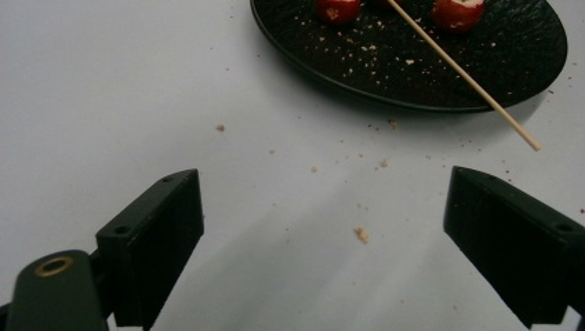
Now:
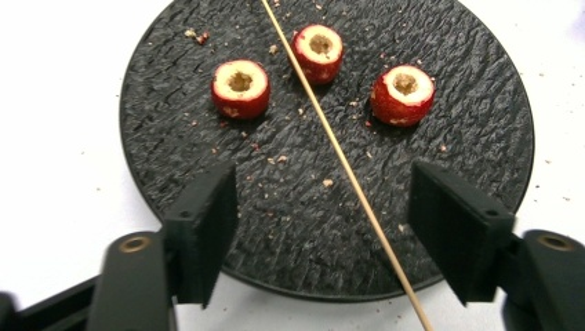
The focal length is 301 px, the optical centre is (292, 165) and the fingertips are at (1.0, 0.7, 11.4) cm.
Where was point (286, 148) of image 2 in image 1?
[372, 42]
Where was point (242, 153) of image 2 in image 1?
[339, 44]
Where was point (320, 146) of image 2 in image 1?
[398, 43]
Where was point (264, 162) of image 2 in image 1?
[356, 49]
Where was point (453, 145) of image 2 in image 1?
[498, 45]
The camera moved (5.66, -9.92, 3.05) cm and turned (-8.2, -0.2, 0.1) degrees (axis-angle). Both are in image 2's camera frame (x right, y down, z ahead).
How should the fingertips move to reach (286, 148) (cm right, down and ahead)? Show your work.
In image 1: (372, 42)
Lens distortion: small
Corrected for the turn = (372, 42) rotated by (8.2, 0.2, -0.1) degrees = (379, -12)
Disparity in y = -12 - 148 = -160 px
Pixels from centre = -12 - 165 = -177 px
Depth = (focal length × move down - pixels from centre × move ahead) / disparity = (301 × (-9.92) - (-177) × 3.05) / (-160) = (-2985.92 - (-539.85)) / (-160) = -2446.07 / (-160) = 15.3 cm
Right of the camera = (x - centre x) × depth / focal length = (286 - 292) × 15.3 / 301 = -0.3 cm
Down from the camera = (y - centre y) × depth / focal length = (148 - 165) × 15.3 / 301 = -0.9 cm
From the fingertips = (right, down, depth) - fingertips = (-0.3, -0.9, 15.3) - (1.0, 0.7, 11.4) = (-1.3, -1.6, 3.9) cm
If I closed now, would that point be between the fingertips? no
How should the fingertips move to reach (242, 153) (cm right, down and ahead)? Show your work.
In image 1: (339, 44)
Lens distortion: small
Corrected for the turn = (339, 44) rotated by (8.2, 0.2, -0.1) degrees = (343, -10)
Disparity in y = -10 - 153 = -163 px
Pixels from centre = -10 - 165 = -175 px
Depth = (focal length × move down - pixels from centre × move ahead) / disparity = (301 × (-9.92) - (-175) × 3.05) / (-163) = (-2985.92 - (-533.75)) / (-163) = -2452.17 / (-163) = 15.0 cm
Right of the camera = (x - centre x) × depth / focal length = (242 - 292) × 15.0 / 301 = -2.5 cm
Down from the camera = (y - centre y) × depth / focal length = (153 - 165) × 15.0 / 301 = -0.6 cm
From the fingertips = (right, down, depth) - fingertips = (-2.5, -0.6, 15.0) - (1.0, 0.7, 11.4) = (-3.5, -1.3, 3.6) cm
If I closed now, would that point be between the fingertips? no
